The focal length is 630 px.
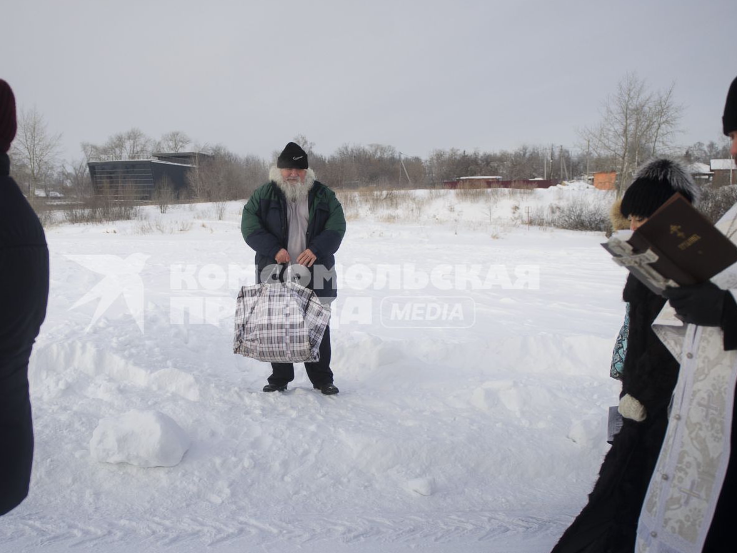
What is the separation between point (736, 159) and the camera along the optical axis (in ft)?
6.83

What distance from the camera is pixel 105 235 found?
20315mm

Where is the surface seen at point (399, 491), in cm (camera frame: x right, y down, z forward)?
(17, 121, 356)

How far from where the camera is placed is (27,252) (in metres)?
1.51

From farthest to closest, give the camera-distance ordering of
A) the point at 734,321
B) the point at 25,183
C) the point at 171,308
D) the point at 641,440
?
the point at 25,183 → the point at 171,308 → the point at 641,440 → the point at 734,321

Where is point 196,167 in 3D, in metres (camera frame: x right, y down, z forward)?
(-13.38, -8.41, 47.74)

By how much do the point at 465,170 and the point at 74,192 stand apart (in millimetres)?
44038

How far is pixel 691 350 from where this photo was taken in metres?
2.00

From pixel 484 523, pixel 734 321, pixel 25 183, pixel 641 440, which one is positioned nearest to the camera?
pixel 734 321

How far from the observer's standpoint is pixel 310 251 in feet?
15.2

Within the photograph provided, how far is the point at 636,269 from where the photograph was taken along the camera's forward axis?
194 centimetres

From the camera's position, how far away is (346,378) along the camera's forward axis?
5.37 meters

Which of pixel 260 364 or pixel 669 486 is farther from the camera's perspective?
pixel 260 364

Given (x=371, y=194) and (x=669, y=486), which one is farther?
(x=371, y=194)

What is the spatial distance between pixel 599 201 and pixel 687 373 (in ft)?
95.3

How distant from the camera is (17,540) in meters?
2.75

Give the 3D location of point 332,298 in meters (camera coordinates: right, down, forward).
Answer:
(-0.28, 0.17, 4.82)

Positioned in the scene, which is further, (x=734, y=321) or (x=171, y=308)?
(x=171, y=308)

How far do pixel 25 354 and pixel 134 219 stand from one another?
3059 centimetres

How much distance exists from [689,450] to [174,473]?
8.64ft

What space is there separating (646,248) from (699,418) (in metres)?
0.53

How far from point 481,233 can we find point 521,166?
53.8 metres

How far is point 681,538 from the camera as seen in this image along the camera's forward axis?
6.33 ft
